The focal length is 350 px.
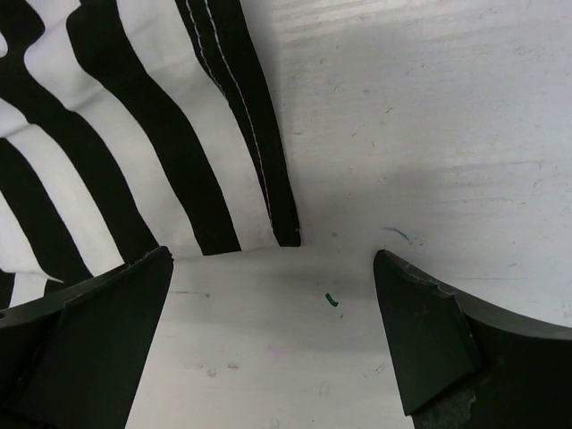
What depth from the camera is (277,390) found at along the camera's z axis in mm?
197

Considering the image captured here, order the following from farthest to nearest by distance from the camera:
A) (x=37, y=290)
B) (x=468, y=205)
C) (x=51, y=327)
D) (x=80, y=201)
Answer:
1. (x=37, y=290)
2. (x=80, y=201)
3. (x=468, y=205)
4. (x=51, y=327)

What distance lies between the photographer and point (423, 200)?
0.449 ft

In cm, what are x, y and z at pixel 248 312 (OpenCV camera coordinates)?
(-1.9, 4.7, 17.6)

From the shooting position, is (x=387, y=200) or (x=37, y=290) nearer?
(x=387, y=200)

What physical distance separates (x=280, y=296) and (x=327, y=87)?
3.79 inches

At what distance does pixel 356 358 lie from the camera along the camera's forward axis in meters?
0.177

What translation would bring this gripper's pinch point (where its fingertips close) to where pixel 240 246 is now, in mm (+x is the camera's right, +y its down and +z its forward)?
(-14, -5, 11)

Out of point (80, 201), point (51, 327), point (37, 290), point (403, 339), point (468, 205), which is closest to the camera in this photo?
point (51, 327)

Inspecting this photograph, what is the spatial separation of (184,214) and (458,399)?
4.91 inches

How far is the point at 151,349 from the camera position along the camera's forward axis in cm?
20.0

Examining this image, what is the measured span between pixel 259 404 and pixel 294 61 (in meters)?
0.184

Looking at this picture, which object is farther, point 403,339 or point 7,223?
point 7,223

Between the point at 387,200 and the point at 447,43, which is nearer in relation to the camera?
the point at 447,43

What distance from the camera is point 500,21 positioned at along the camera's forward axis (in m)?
0.109

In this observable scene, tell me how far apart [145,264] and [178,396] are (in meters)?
0.132

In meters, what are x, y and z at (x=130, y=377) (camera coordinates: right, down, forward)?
(-0.050, 0.051, 0.112)

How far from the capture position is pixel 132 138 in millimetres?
147

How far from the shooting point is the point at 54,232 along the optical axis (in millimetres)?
173

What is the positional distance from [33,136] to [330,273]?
14.5 cm

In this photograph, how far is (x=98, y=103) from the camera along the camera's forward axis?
142 mm

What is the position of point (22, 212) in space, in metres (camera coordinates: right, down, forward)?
(-0.130, -0.004, 0.171)

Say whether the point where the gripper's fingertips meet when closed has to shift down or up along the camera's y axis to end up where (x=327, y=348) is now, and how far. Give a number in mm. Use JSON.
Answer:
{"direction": "down", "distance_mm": 49}

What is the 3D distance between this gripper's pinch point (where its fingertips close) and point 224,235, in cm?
2.6

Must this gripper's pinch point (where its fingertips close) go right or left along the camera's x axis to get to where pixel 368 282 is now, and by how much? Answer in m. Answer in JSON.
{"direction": "right", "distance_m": 0.043}

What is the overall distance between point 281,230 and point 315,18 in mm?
82

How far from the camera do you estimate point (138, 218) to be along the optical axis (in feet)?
0.534
